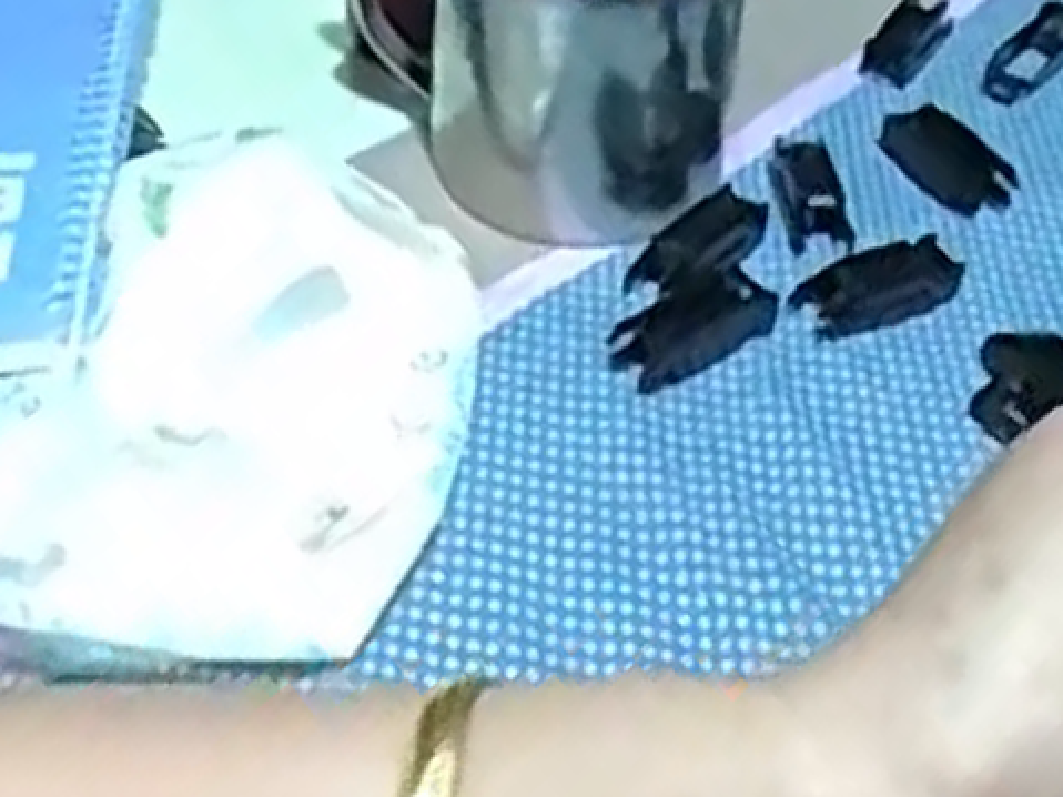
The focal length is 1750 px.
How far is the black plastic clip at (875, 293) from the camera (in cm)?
48.2
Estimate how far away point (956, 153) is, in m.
0.523
